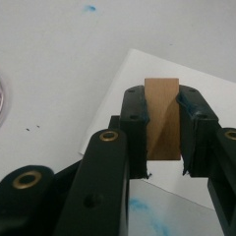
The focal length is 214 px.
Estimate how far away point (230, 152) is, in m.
0.07
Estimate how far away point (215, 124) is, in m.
0.08
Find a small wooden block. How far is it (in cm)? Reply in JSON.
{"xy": [162, 118], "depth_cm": 10.1}
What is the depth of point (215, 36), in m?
0.20
